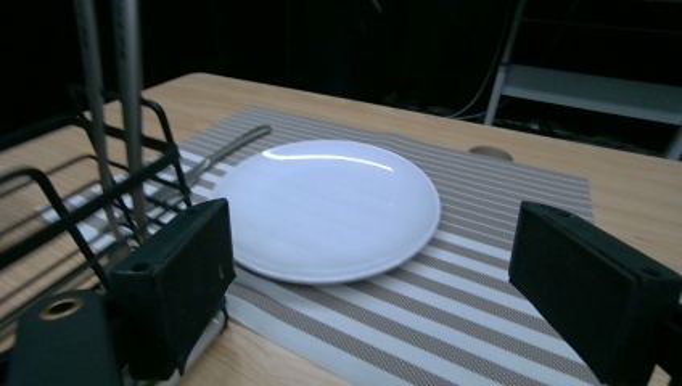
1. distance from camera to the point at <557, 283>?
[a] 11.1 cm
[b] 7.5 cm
b
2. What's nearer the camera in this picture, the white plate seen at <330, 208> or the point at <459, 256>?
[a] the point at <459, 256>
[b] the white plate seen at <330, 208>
a
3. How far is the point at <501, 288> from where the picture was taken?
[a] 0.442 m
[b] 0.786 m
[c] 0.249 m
c
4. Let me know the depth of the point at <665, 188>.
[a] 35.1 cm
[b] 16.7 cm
a
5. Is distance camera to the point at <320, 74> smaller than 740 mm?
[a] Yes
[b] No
b
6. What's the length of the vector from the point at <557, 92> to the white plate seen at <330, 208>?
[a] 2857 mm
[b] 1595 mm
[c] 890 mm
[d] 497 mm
b
